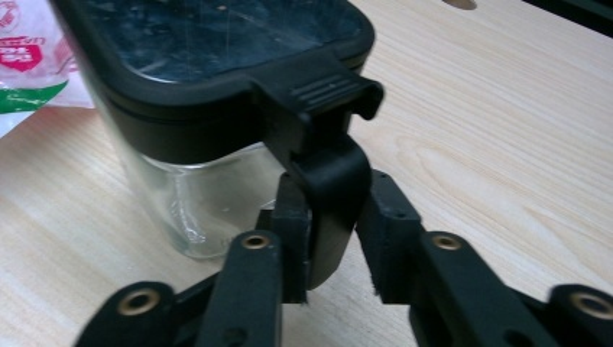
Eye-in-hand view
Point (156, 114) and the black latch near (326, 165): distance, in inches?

approximately 1.6 in

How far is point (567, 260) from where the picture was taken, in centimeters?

approximately 16.2 cm

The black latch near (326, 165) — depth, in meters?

approximately 0.078 m

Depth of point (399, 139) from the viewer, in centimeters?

approximately 19.3 cm

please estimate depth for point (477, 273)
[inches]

approximately 2.4 in

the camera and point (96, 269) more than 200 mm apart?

nope

